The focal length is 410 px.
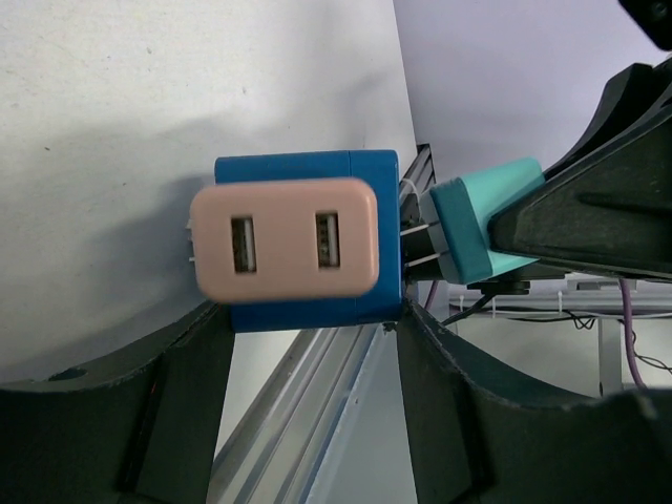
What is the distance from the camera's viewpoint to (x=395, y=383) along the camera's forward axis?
40.6cm

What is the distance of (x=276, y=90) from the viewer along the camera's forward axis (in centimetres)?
23.8

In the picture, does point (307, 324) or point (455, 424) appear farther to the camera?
point (307, 324)

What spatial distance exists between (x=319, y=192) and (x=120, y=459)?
62mm

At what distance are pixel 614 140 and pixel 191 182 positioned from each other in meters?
0.17

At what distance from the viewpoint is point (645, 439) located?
34mm

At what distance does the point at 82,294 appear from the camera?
0.12m

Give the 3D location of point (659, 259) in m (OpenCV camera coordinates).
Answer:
(0.116, 0.002, 0.145)

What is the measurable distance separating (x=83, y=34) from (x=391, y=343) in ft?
1.12

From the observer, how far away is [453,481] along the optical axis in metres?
0.07

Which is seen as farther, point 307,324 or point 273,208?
point 307,324

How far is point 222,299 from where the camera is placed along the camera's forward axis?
0.296ft

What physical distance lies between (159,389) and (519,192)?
0.14 m

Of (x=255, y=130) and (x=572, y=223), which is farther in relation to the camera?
(x=255, y=130)

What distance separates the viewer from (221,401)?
0.12m

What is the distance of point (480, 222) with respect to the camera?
0.15 metres

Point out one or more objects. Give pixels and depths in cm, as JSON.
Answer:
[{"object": "pink adapter", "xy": [284, 239], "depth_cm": 8.9}]

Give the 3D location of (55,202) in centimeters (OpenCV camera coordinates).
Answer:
(-8.1, -1.5, 11.8)
